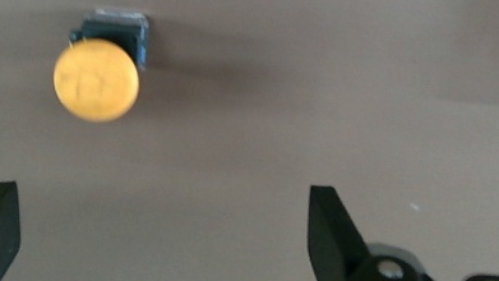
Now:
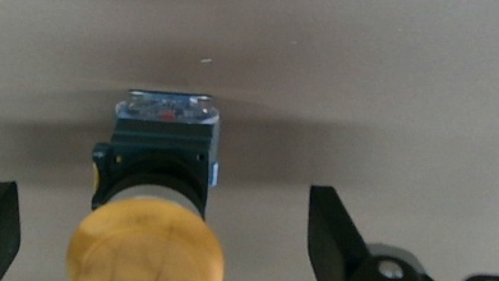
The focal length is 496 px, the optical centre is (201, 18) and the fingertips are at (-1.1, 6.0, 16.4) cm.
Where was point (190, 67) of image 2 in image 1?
out of view
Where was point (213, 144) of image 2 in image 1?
[142, 36]
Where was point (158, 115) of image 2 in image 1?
[110, 21]
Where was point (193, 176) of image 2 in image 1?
[128, 46]
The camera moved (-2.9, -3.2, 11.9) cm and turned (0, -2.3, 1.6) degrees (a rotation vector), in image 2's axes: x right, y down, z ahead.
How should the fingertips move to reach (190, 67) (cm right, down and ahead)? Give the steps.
In image 1: out of view, so can't triangulate
Depth by eye ≈ 18.6 cm
Right of the camera = (x - centre x) · depth / focal length = (190 - 201) · 18.6 / 496 = -0.4 cm
Down from the camera = (y - centre y) · depth / focal length = (67 - 18) · 18.6 / 496 = 1.8 cm
From the fingertips = (right, down, depth) - fingertips = (-0.4, 1.8, 18.6) - (-1.1, 6.0, 16.4) = (0.7, -4.2, 2.2) cm
Between the fingers? no
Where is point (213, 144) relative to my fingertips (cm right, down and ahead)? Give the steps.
In image 1: (142, 36)
Lens distortion: small
Without the rotation = (142, 36) rotated by (0, 2.3, -1.6) degrees = (163, 37)
Shift in y = 37 - 144 = -107 px
Pixels from centre = 37 - 18 = 19 px
Depth = (focal length · move down - pixels from centre · move ahead) / shift = (496 · (-3.2) - 19 · 11.9) / (-107) = (-1587.2 - 226.1) / (-107) = -1813.3 / (-107) = 16.9 cm
Right of the camera = (x - centre x) · depth / focal length = (213 - 201) · 16.9 / 496 = 0.4 cm
Down from the camera = (y - centre y) · depth / focal length = (144 - 18) · 16.9 / 496 = 4.3 cm
From the fingertips = (right, down, depth) - fingertips = (0.4, 4.3, 16.9) - (-1.1, 6.0, 16.4) = (1.5, -1.7, 0.5) cm
Between the fingers? maybe
